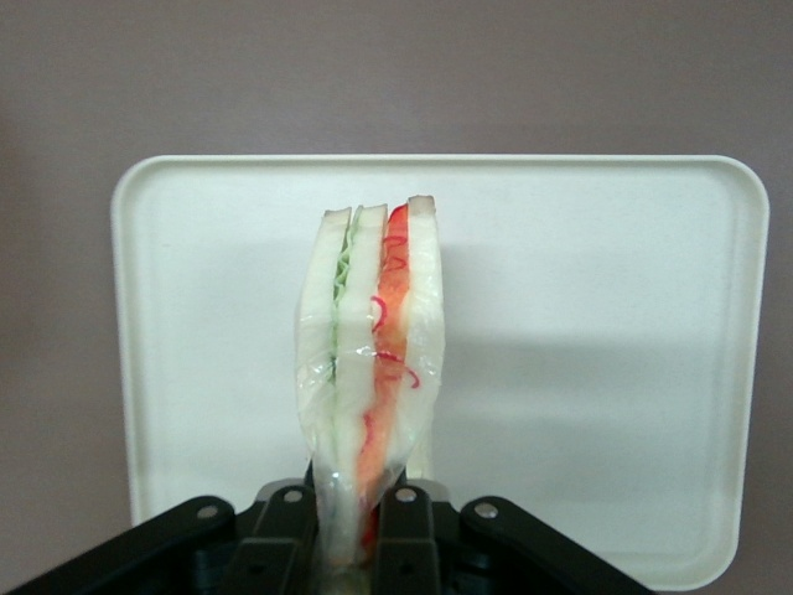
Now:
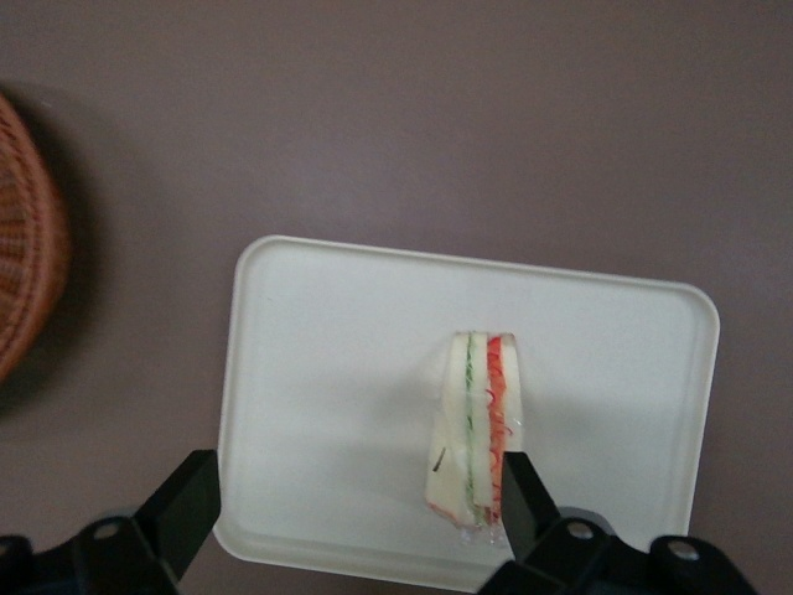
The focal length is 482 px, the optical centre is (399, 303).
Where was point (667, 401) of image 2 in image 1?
[703, 315]
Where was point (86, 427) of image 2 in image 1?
out of view
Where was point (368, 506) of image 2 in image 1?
hidden
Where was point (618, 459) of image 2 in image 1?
[645, 398]
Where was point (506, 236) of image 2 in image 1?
[467, 119]
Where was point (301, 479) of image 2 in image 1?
[243, 469]
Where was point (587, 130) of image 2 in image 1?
out of view
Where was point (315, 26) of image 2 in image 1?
out of view
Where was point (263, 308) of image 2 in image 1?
[159, 257]
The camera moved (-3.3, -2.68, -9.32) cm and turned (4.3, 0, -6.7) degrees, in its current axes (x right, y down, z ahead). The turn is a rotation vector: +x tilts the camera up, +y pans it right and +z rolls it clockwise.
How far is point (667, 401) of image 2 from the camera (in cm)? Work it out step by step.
Same point in image 1: (703, 315)
Lens distortion: small
Corrected for the turn = (703, 315) rotated by (-4.3, 0, 6.7) degrees = (700, 387)
Disparity in x = 700 − 667 = 33 px
Pixels from centre = 700 − 399 = 301 px
Depth = (focal length × move right − pixels from centre × move ahead) / disparity = (482 × (-3.3) − 301 × (-9.32)) / 33 = (-1590.6 − (-2805.32)) / 33 = 1214.72 / 33 = 36.8 cm
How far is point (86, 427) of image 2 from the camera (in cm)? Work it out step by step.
Same point in image 1: out of view, so can't triangulate
Depth by eye ≈ 39.8 cm
